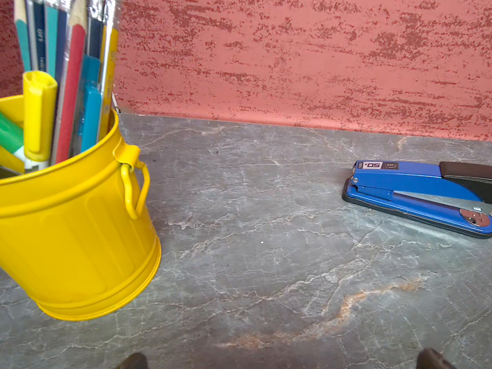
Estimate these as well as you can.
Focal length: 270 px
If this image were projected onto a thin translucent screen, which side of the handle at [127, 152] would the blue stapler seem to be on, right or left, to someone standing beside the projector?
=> right
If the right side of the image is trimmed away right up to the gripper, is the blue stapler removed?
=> yes
